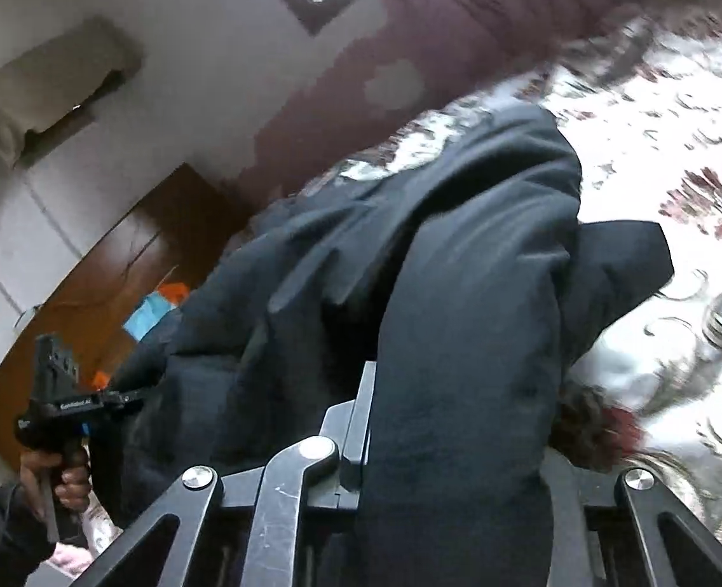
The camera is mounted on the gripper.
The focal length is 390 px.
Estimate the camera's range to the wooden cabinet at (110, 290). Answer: about 48.7 inches
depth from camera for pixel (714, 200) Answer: about 9.1 inches
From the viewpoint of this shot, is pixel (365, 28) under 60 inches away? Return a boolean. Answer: true
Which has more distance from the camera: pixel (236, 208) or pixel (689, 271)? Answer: pixel (236, 208)
